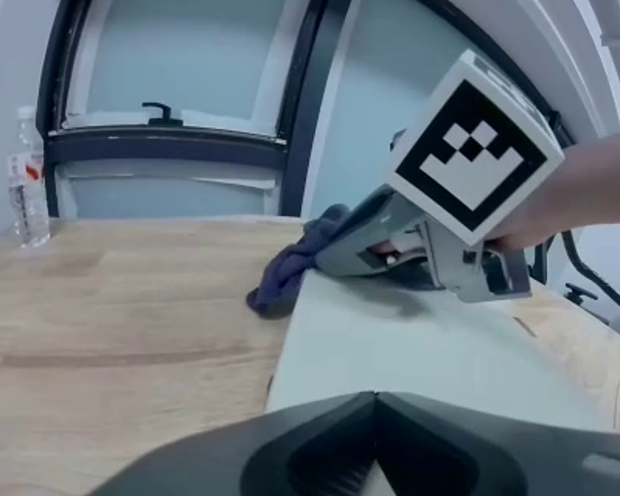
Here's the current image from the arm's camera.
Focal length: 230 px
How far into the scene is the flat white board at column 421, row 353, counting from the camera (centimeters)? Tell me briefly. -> Measured from the camera, the flat white board at column 421, row 353 is 13.3 cm away.
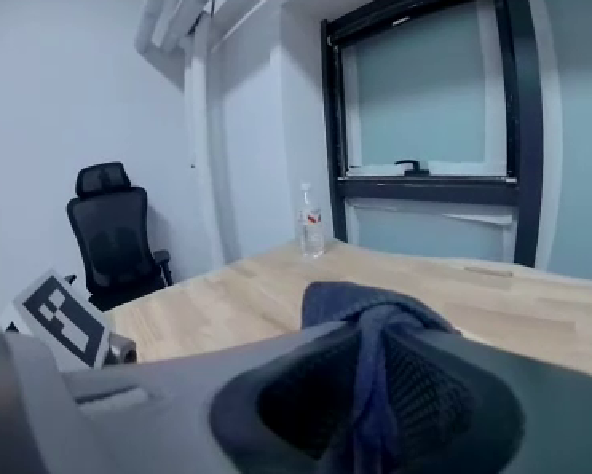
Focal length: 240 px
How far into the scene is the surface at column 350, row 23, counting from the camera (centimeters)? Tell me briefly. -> Measured from the camera, the surface at column 350, row 23 is 89.9 cm away.
